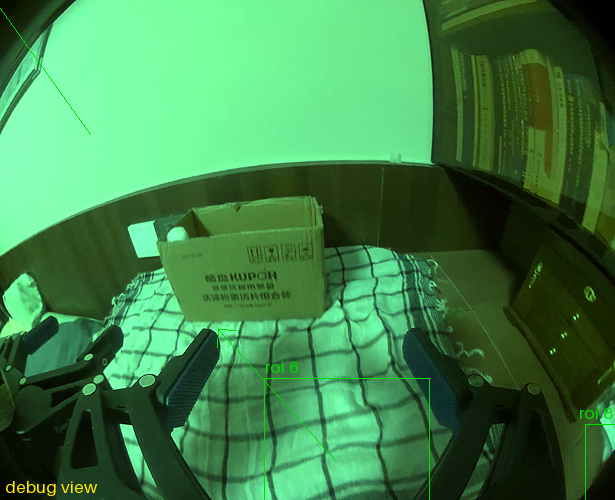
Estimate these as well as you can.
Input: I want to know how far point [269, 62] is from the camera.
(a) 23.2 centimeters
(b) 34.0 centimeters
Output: (b) 34.0 centimeters
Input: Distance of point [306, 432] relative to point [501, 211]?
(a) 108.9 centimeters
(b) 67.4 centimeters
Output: (b) 67.4 centimeters
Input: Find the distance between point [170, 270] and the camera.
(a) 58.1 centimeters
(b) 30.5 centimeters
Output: (b) 30.5 centimeters
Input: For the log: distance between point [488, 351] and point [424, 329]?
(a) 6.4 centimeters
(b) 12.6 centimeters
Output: (b) 12.6 centimeters
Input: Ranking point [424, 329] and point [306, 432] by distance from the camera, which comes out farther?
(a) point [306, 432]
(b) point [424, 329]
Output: (b) point [424, 329]
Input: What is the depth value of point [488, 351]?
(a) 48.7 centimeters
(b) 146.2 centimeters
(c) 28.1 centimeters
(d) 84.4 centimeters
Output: (c) 28.1 centimeters
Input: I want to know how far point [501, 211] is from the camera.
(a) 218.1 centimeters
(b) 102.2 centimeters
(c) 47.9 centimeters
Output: (c) 47.9 centimeters
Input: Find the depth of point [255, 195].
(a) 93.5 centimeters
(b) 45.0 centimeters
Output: (b) 45.0 centimeters
